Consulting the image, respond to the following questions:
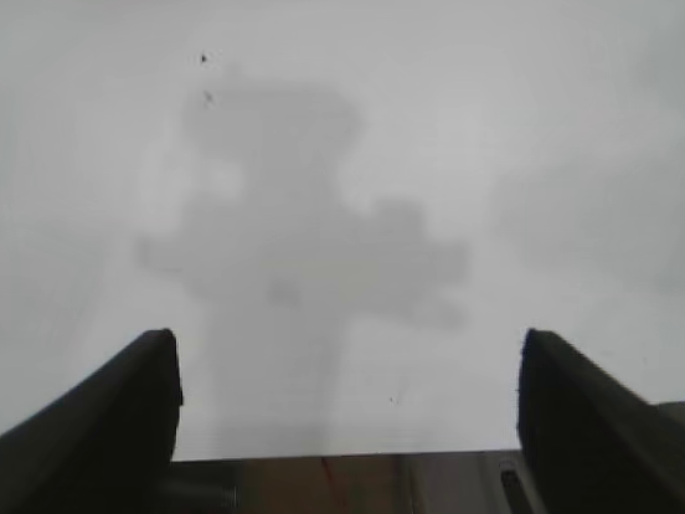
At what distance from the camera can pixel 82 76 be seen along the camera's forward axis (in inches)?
13.20

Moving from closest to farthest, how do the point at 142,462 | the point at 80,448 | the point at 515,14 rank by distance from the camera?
the point at 80,448
the point at 142,462
the point at 515,14

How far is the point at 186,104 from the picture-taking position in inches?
13.16

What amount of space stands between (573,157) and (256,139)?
164 millimetres

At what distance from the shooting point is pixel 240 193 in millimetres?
341

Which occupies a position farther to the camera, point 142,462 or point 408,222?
point 408,222

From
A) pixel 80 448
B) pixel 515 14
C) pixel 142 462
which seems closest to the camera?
pixel 80 448

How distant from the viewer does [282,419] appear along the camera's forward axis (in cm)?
36.3

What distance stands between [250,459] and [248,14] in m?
0.245

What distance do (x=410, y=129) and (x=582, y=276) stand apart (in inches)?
4.64

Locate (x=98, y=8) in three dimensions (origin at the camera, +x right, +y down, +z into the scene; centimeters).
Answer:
(-12.5, -12.8, 32.8)

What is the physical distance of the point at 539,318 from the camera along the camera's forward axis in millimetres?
341

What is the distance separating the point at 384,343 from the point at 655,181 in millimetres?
163

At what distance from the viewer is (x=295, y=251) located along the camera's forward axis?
345mm

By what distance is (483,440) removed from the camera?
0.356 m

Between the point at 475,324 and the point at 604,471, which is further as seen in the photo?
the point at 475,324

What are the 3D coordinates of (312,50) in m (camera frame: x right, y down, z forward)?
(-0.016, -0.106, 0.325)

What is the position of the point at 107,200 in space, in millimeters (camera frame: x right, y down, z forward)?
(-127, -31, 347)

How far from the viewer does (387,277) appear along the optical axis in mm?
344

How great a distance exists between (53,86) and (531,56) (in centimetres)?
24.7

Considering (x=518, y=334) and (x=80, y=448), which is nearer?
(x=80, y=448)

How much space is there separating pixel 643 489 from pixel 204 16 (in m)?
0.308

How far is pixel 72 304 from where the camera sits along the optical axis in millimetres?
359
